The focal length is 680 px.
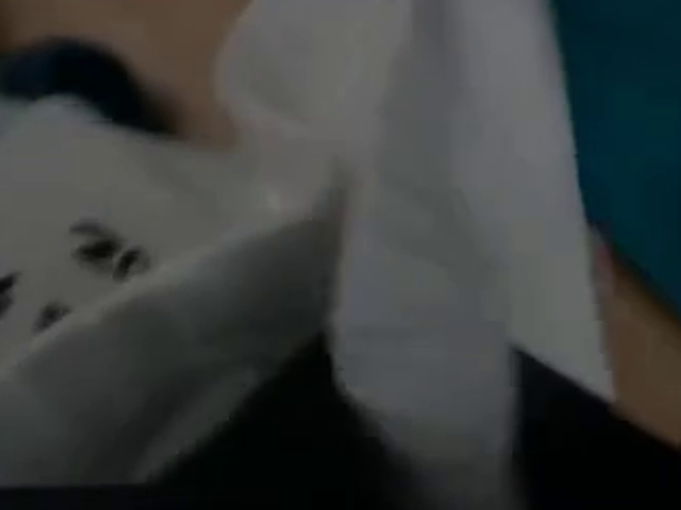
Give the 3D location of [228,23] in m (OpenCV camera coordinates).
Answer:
(-0.028, -0.057, 0.166)

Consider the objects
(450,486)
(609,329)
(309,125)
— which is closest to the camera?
(450,486)

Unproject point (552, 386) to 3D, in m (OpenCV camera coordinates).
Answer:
(0.025, 0.015, 0.079)

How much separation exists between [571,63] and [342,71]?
0.051 m

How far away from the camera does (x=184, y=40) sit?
16.6cm

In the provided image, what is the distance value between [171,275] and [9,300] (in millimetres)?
24

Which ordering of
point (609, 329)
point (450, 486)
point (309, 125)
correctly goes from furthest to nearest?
1. point (609, 329)
2. point (309, 125)
3. point (450, 486)

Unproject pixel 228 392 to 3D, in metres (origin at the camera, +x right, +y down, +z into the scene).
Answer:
(-0.017, 0.021, 0.104)

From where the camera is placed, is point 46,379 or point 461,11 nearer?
point 46,379

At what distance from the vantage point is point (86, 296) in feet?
0.316

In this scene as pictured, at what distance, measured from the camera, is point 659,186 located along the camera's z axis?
13.5 centimetres

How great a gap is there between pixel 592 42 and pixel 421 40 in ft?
0.139

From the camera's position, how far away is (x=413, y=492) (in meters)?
0.080

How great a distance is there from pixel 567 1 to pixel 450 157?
0.171ft

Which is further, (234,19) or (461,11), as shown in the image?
(234,19)

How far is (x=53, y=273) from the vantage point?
0.098 m

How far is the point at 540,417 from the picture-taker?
2.92 inches

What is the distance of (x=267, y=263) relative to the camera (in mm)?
101

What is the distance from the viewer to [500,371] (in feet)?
0.282

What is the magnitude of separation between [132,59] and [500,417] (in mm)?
129

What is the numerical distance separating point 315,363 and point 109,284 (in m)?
0.033

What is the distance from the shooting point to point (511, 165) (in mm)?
119
